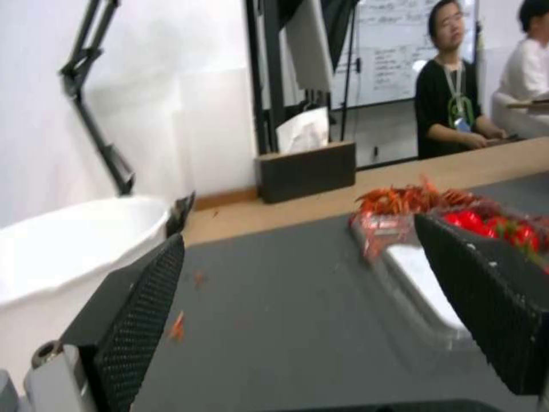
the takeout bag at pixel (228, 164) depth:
No takeout bag visible
